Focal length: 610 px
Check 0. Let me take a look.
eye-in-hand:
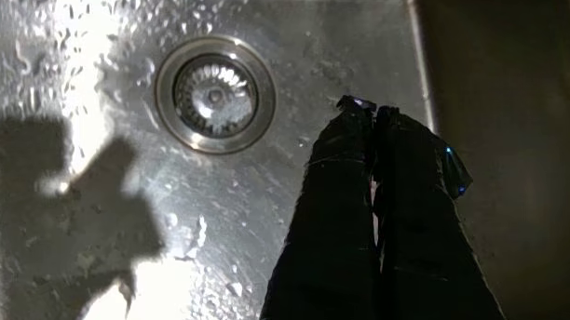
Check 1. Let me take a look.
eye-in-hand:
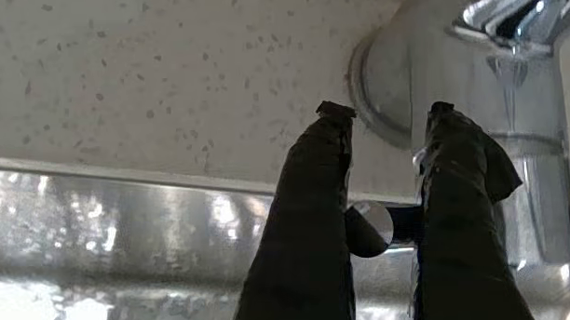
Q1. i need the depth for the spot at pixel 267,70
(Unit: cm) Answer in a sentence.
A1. The camera sees the spot at pixel 267,70 at a depth of 22.2 cm.

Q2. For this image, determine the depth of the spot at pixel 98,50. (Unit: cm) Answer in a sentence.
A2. From where the picture was taken, the spot at pixel 98,50 is about 20.9 cm away.

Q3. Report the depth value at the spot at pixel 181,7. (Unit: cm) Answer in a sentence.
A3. Along the camera's viewing axis, the spot at pixel 181,7 is 21.9 cm out.

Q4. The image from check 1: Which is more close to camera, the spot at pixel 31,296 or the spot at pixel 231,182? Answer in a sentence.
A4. Comparing the spot at pixel 31,296 with the spot at pixel 231,182, the nearer to the camera is the spot at pixel 231,182.

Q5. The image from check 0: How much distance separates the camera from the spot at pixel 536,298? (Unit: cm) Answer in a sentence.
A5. The distance between the lens and the spot at pixel 536,298 is 53.1 cm.

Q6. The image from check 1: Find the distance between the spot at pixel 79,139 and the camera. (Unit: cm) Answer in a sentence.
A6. In camera coordinates, the spot at pixel 79,139 has a depth of 20.2 cm.

